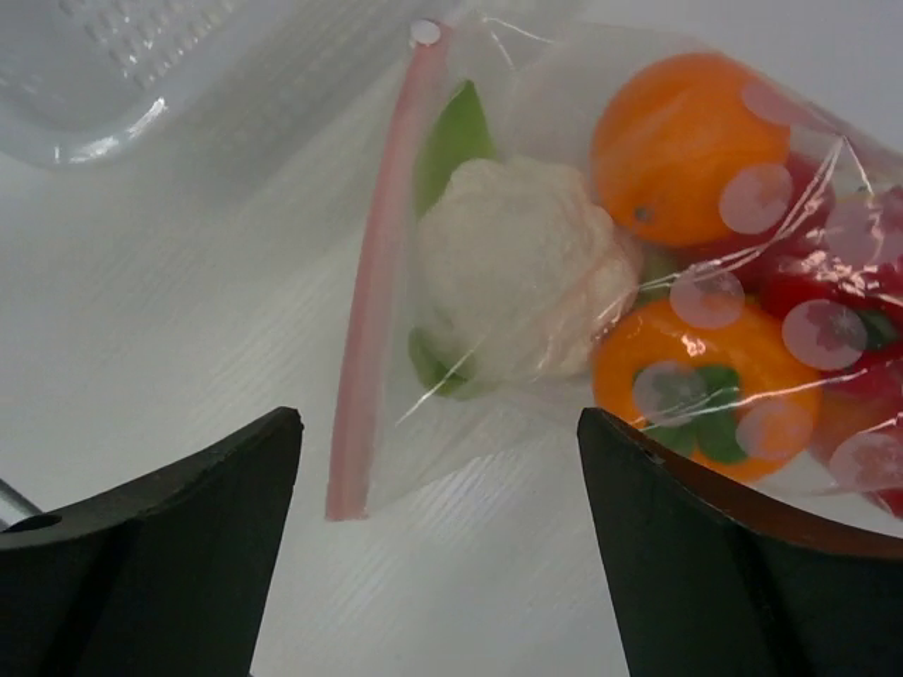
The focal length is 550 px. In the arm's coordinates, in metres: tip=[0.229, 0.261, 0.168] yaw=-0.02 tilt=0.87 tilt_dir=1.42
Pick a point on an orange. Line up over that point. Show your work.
Orange: pixel (679, 133)
Going straight down, the gripper lands at: (397, 377)
Offset right in the picture: about 0.097 m
Offset up in the picture: about 0.098 m
Picture right, in the arm's axes = (cos(yaw), sin(yaw)) = (cos(-0.02), sin(-0.02)) = (1.000, -0.020)
Picture up, in the arm's axes = (-sin(yaw), cos(yaw)) = (0.020, 1.000)
Move = offset right * picture right + offset up * picture up = 0.097 * (1.000, -0.020) + 0.098 * (0.020, 1.000) = (0.099, 0.096) m
Goal = tip + move = (0.229, 0.261) + (0.099, 0.096) = (0.328, 0.357) m
Distance to move = sqrt(0.099^2 + 0.096^2) = 0.138 m
Lined up to begin with (within 0.02 m)? 0.138 >= 0.02, so no
